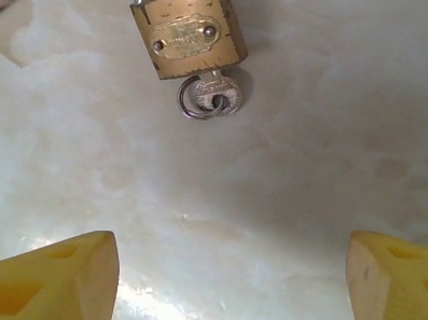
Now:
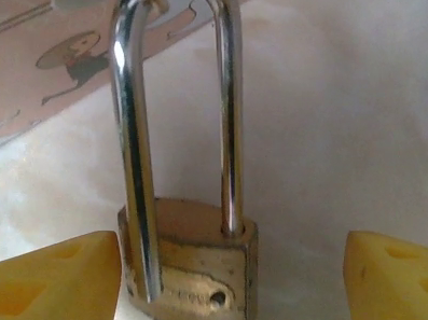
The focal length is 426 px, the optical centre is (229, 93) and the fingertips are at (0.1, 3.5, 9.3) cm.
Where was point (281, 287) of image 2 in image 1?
[267, 27]
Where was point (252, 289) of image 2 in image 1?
[232, 19]
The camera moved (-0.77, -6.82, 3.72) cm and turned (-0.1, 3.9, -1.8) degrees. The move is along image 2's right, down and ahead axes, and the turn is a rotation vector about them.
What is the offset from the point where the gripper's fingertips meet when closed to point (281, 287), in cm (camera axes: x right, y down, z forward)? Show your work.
In image 1: (267, 27)
Lens distortion: small
Without the rotation = (267, 27) rotated by (0.1, -3.9, 1.8) degrees = (240, 27)
Disparity in y = 27 - 287 = -260 px
Pixels from centre = 27 - 93 = -66 px
Depth = (focal length * move down - pixels from centre * move ahead) / disparity = (426 * (-6.82) - (-66) * 3.72) / (-260) = (-2905.32 - (-245.52)) / (-260) = -2659.8 / (-260) = 10.2 cm
Right of the camera = (x - centre x) * depth / focal length = (281 - 229) * 10.2 / 426 = 1.2 cm
Down from the camera = (y - centre y) * depth / focal length = (287 - 93) * 10.2 / 426 = 4.6 cm
From the fingertips = (right, down, depth) - fingertips = (1.2, 4.6, 10.2) - (0.1, 3.5, 9.3) = (1.1, 1.1, 0.9) cm
Between the fingers? maybe
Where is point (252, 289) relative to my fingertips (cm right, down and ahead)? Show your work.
In image 1: (232, 19)
Lens distortion: small
Without the rotation = (232, 19) rotated by (0.1, -3.9, 1.8) degrees = (205, 18)
Disparity in y = 18 - 289 = -271 px
Pixels from centre = 18 - 93 = -75 px
Depth = (focal length * move down - pixels from centre * move ahead) / disparity = (426 * (-6.82) - (-75) * 3.72) / (-271) = (-2905.32 - (-279)) / (-271) = -2626.32 / (-271) = 9.7 cm
Right of the camera = (x - centre x) * depth / focal length = (252 - 229) * 9.7 / 426 = 0.5 cm
Down from the camera = (y - centre y) * depth / focal length = (289 - 93) * 9.7 / 426 = 4.5 cm
From the fingertips = (right, down, depth) - fingertips = (0.5, 4.5, 9.7) - (0.1, 3.5, 9.3) = (0.4, 1.0, 0.4) cm
Between the fingers? maybe
